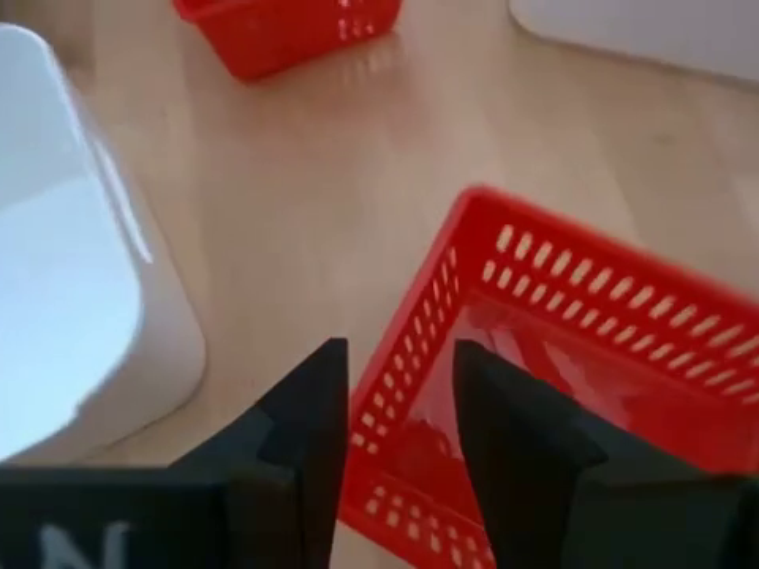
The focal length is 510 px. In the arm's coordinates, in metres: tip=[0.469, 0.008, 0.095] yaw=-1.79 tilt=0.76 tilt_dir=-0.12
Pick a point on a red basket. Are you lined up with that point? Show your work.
Red basket: at (728, 381)
Spot straight below the gripper: (406, 429)
Gap right in the picture ≈ 0.120 m
Gap up in the picture ≈ 0.016 m
Picture right, in the arm's axes = (cos(yaw), sin(yaw)) = (cos(-1.79), sin(-1.79)) = (-0.217, -0.976)
Picture up, in the arm's axes = (-sin(yaw), cos(yaw)) = (0.976, -0.217)
Move = gap right * picture right + gap up * picture up = 0.120 * (-0.217, -0.976) + 0.016 * (0.976, -0.217) = (-0.010, -0.121) m
Target = tip + move = (0.469, 0.008) + (-0.010, -0.121) = (0.459, -0.113) m
Distance to move = sqrt((-0.010)^2 + (-0.121)^2) = 0.121 m
Lined up (within 0.02 m)? 0.121 >= 0.02, so no
